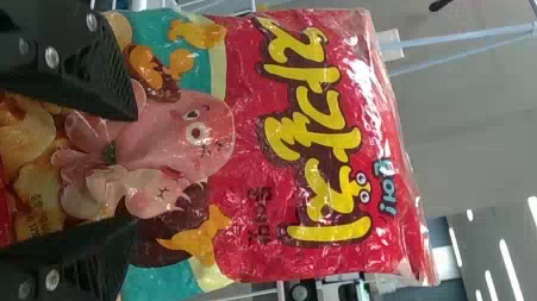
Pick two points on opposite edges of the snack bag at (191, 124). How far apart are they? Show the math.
Physical size ≈ 13.5 cm
Endpoints: (181, 12), (207, 290)
Size in the image = sqrt((207 - 181)^2 + (290 - 12)^2) = 279 px
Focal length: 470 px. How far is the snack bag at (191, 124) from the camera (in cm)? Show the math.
Distance from the camera = focal length * physical size / size in the image = 470 * 13.5 / 279 = 22.7 cm
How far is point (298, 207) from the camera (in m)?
0.22
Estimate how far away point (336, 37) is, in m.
0.26
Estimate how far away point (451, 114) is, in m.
1.39
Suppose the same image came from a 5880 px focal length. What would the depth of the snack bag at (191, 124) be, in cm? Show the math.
Distance from the camera = focal length * physical size / size in the image = 5880 * 13.5 / 279 = 284.5 cm
